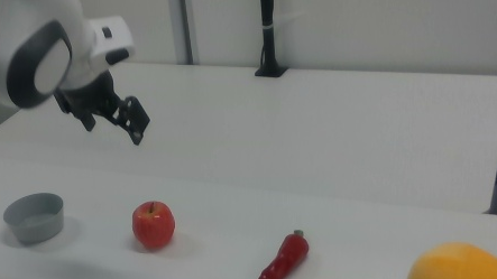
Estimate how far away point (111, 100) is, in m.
1.000
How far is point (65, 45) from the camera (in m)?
0.840
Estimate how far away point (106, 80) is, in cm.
97.5
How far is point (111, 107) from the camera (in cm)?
100.6
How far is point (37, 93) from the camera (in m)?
0.825
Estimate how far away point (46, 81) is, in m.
0.828
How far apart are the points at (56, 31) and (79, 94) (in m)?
0.146
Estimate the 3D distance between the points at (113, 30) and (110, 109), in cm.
12.3
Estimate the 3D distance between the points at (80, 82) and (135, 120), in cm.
11.3
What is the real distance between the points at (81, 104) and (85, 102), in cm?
0.9
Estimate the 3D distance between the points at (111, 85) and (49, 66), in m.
0.178
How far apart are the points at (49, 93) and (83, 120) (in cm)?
25.5
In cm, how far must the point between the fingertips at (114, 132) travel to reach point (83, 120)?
5.4
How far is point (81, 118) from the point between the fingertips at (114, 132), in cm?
5.9
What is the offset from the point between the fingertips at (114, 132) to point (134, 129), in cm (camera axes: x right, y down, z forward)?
3.5, 0.2, -6.2
